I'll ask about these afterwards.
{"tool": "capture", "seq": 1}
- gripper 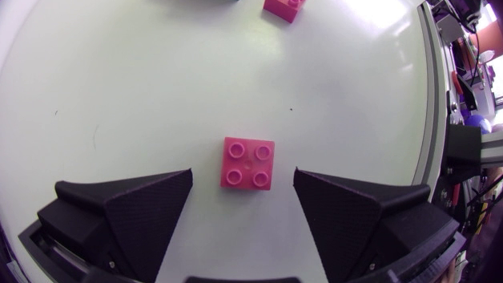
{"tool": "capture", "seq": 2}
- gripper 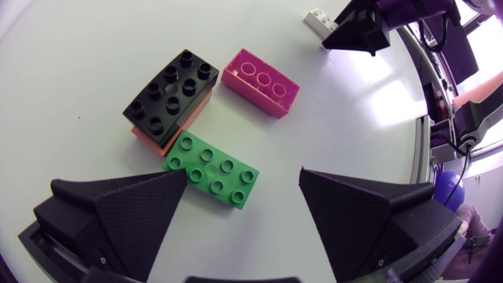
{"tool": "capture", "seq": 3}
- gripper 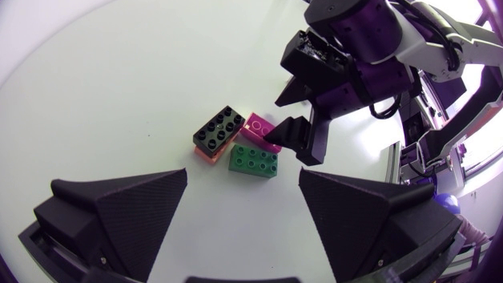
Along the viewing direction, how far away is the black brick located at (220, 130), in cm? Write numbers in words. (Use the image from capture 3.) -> twenty-one centimetres
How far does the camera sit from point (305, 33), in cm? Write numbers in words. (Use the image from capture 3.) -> sixteen centimetres
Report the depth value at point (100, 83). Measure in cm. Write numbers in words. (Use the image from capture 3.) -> twenty-one centimetres
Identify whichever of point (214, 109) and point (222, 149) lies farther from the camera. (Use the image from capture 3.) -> point (214, 109)
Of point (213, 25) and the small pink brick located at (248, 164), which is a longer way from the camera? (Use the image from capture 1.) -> point (213, 25)
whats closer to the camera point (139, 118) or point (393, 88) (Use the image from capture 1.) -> point (139, 118)
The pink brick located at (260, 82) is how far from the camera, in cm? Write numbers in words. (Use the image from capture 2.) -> fifteen centimetres
